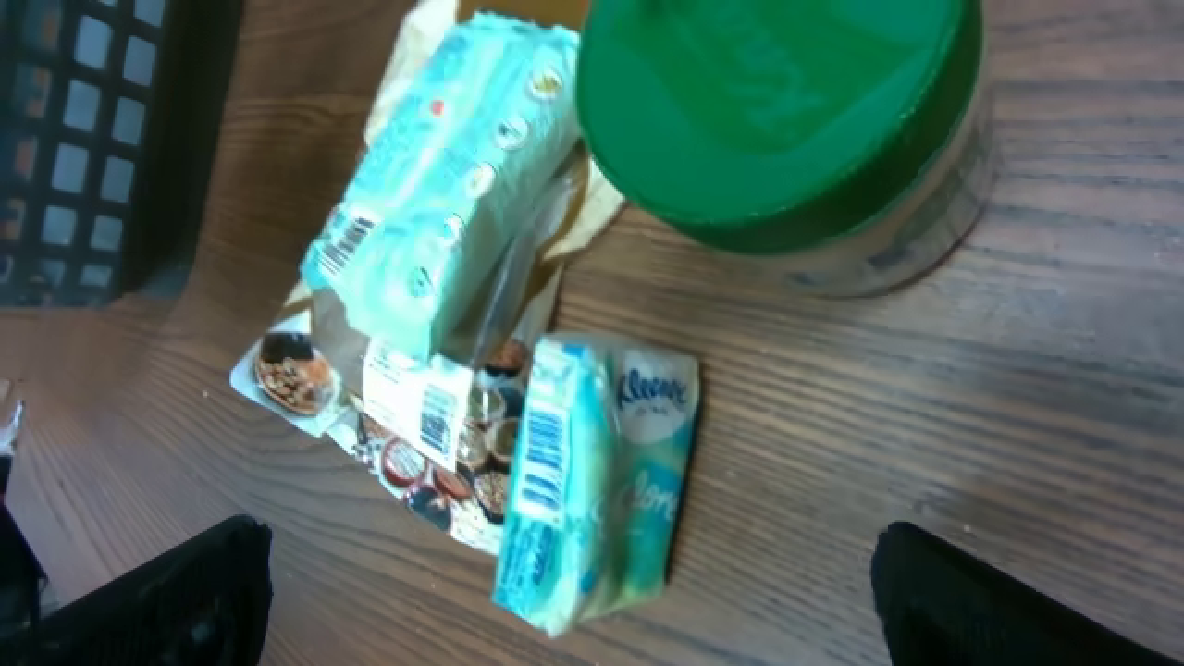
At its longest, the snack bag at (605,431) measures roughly three inches.
